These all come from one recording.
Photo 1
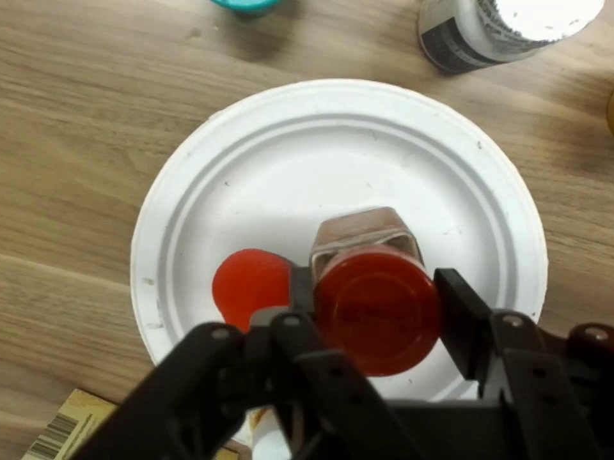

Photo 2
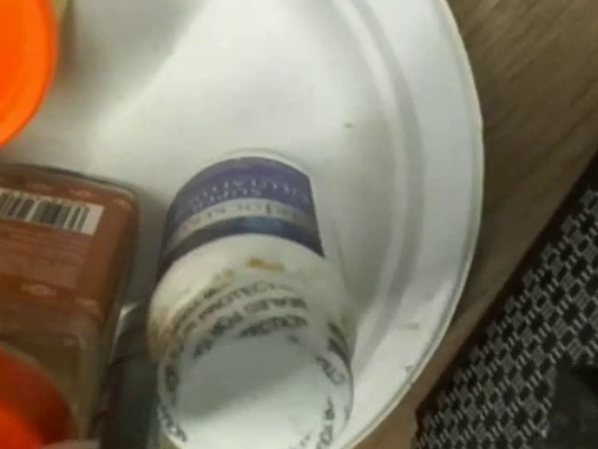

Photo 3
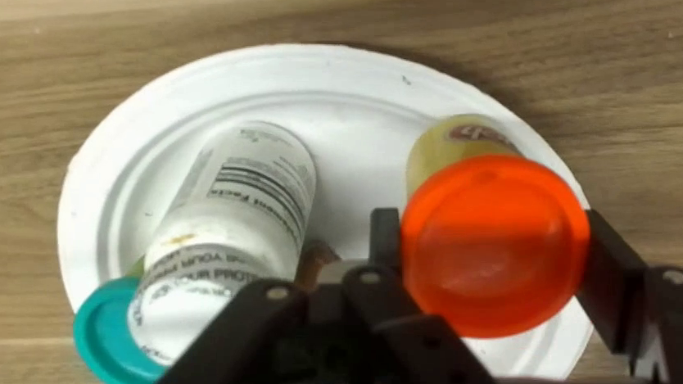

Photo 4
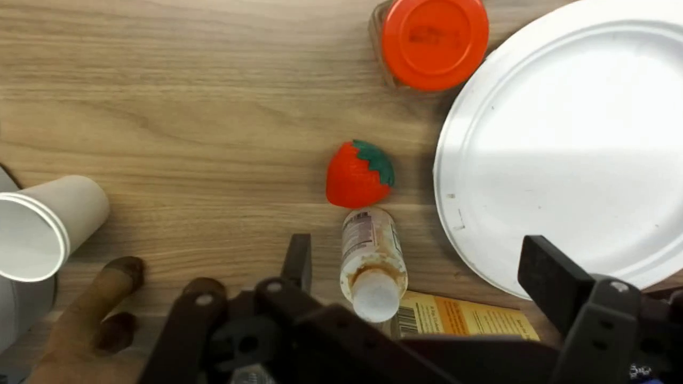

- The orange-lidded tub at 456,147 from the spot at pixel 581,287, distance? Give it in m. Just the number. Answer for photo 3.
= 0.050
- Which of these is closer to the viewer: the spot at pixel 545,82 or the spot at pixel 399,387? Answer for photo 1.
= spot at pixel 545,82
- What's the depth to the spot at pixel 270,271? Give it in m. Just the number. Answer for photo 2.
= 0.179
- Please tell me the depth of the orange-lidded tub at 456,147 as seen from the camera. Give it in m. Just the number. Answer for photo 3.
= 0.167
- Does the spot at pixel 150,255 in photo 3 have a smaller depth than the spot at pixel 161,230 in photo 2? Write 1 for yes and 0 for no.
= 1
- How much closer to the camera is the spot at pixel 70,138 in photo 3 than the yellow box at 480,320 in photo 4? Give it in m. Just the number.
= 0.058
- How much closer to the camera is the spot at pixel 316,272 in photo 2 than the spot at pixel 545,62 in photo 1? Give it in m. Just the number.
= 0.061
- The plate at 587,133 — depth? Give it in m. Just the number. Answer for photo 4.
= 0.275
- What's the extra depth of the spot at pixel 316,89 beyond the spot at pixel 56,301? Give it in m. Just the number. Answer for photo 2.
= 0.058
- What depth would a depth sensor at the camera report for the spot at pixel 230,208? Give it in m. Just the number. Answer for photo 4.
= 0.307
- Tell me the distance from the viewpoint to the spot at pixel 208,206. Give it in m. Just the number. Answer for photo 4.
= 0.307
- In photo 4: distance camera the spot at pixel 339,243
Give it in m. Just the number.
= 0.314
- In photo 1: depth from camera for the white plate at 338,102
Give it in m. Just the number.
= 0.225
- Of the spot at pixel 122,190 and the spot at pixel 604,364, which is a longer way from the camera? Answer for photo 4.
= spot at pixel 122,190
